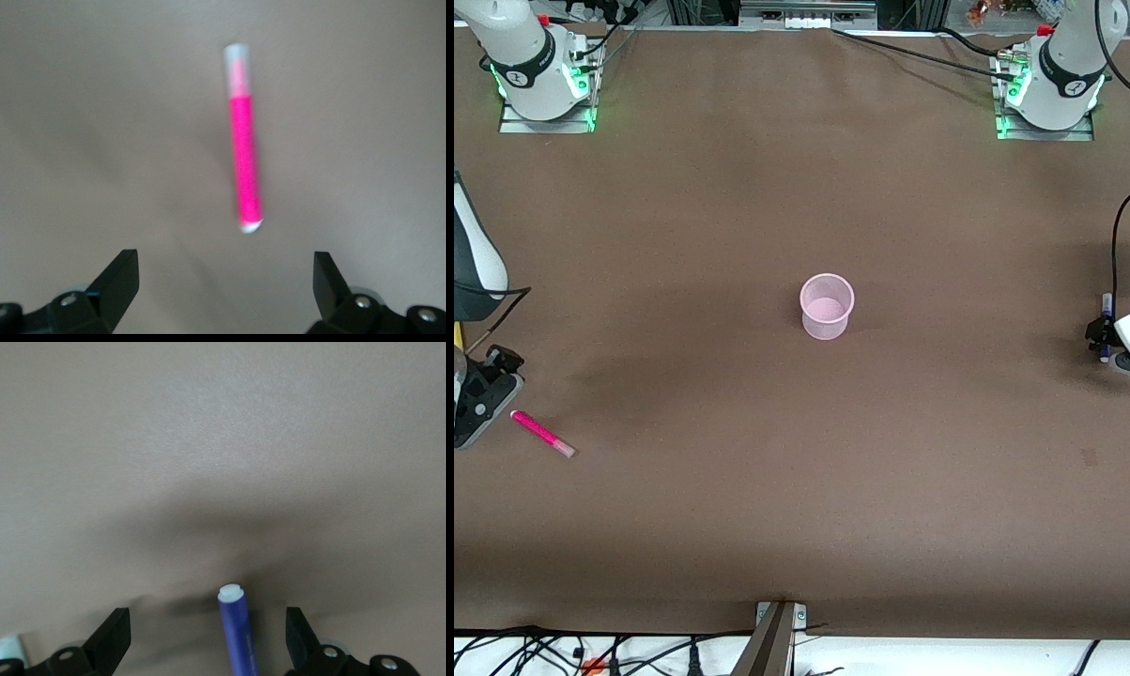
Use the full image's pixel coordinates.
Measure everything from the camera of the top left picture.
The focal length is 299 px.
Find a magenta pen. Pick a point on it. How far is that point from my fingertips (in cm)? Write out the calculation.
Where the fingertips would meet: pixel (228, 259), depth: about 16.4 cm
Magenta pen: pixel (243, 161), depth: about 21.0 cm
Ahead = object depth - fingertip depth = 21.0 - 16.4 = 4.6 cm
Right of the fingertips: about 0.7 cm
Down from the fingertips: about -5.2 cm
Distance = sqrt(ahead^2 + right^2 + down^2) = sqrt(4.6^2 + 0.7^2 + (-5.2)^2) = 7.0 cm
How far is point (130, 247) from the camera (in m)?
0.225
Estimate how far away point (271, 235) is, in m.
0.224
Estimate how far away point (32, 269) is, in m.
0.227
